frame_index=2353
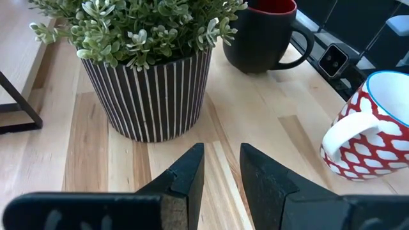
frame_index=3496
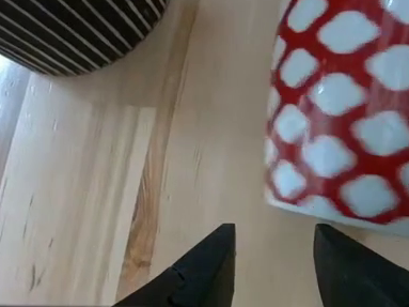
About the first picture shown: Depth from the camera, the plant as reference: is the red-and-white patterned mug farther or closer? farther
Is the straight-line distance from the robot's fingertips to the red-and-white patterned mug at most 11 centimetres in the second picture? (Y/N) Y
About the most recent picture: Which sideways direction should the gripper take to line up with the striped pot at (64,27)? left
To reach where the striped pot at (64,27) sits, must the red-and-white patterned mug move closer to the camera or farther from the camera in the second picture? farther
